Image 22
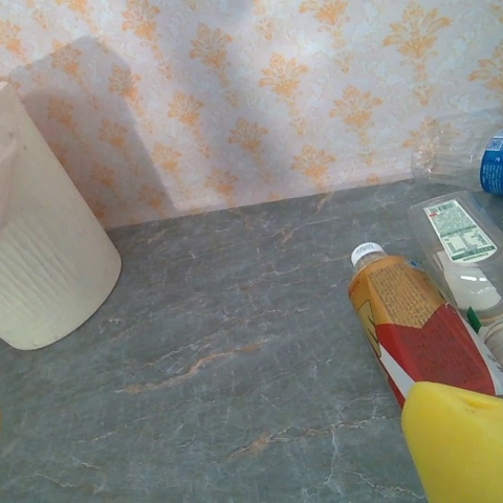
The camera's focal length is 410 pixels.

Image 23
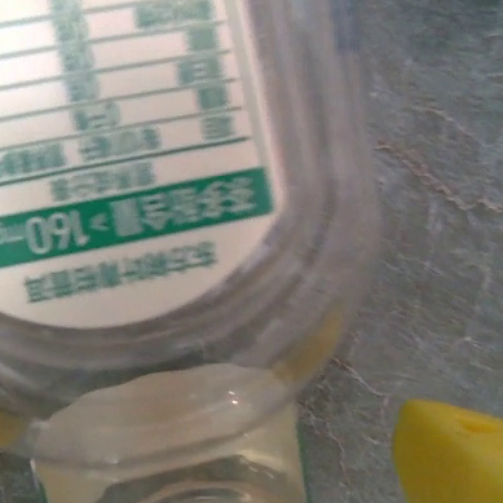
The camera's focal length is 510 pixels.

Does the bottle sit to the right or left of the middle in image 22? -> right
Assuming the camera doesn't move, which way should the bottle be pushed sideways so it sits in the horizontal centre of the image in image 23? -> right
